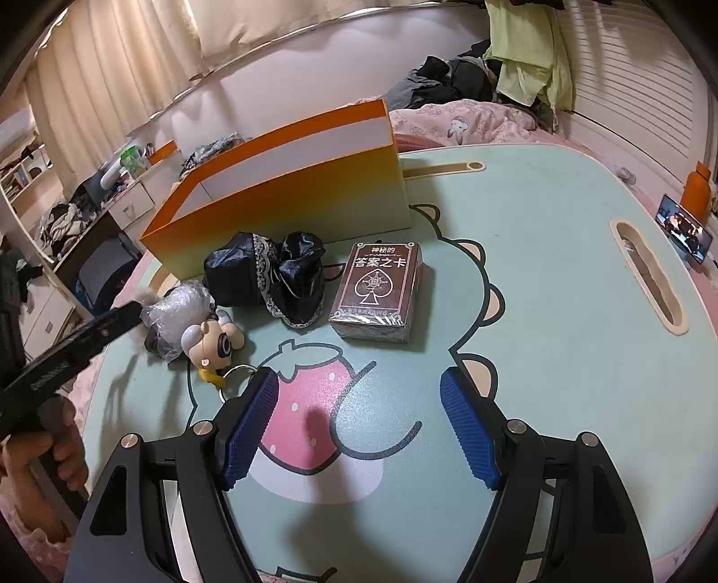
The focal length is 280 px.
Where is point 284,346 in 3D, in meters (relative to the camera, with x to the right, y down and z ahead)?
(-0.043, 0.026, 0.157)

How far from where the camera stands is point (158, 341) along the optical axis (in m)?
0.148

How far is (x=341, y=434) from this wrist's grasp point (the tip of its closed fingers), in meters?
0.029

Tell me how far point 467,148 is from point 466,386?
9.95 inches

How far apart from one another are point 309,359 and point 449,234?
0.119 m

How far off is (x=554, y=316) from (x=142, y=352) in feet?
1.047

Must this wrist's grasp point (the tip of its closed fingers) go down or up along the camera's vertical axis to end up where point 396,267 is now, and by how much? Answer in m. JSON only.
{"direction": "up", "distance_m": 0.055}

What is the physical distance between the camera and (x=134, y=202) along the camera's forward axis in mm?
1041

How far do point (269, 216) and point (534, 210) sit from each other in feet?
0.630

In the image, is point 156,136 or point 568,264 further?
point 156,136

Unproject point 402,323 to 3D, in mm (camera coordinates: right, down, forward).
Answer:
(20, 10, 124)

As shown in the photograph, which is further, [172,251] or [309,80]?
[309,80]

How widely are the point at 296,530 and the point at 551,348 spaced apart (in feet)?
0.494

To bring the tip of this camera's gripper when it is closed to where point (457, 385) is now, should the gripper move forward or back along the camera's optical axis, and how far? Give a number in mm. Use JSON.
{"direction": "back", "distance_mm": 35}

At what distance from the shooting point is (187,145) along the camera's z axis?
3.968 feet

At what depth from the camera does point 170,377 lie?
0.169 m

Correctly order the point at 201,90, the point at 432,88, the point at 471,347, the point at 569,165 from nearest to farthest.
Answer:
the point at 471,347
the point at 569,165
the point at 432,88
the point at 201,90

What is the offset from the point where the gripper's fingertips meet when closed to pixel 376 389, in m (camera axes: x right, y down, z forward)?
(0.008, 0.005, -0.001)

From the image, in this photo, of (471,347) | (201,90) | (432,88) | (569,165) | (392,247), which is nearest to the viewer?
(471,347)

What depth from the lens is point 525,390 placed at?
0.344ft

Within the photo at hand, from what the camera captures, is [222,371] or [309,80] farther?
[309,80]

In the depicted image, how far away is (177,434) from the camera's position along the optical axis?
5.42 inches

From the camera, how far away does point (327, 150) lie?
0.251 meters

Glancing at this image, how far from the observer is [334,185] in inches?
6.22

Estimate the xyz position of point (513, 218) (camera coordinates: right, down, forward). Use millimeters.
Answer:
(110, -59, 167)

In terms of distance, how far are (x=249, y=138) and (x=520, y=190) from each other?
1534 mm

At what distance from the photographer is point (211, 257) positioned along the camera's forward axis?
154 millimetres
